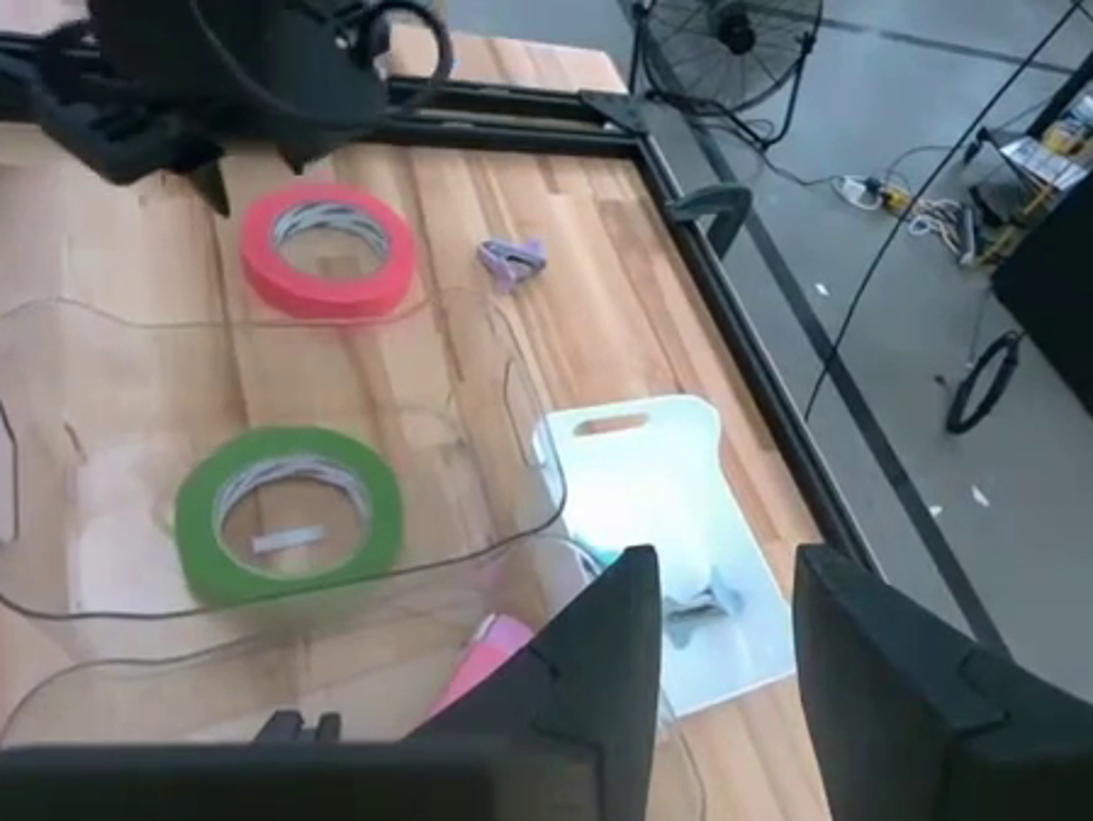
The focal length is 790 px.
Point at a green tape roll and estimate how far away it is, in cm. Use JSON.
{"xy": [278, 451], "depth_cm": 45.4}
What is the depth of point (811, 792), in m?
0.499
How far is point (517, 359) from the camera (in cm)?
60.7
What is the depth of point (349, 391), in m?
0.536
